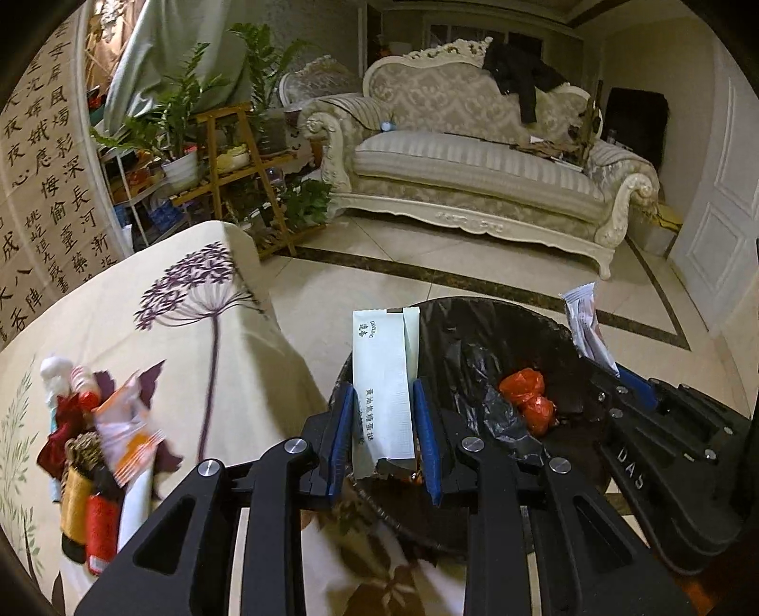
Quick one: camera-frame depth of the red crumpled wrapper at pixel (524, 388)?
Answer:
The depth is 11.6 inches.
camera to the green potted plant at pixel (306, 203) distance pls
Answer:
Roughly 48.8 inches from the viewpoint.
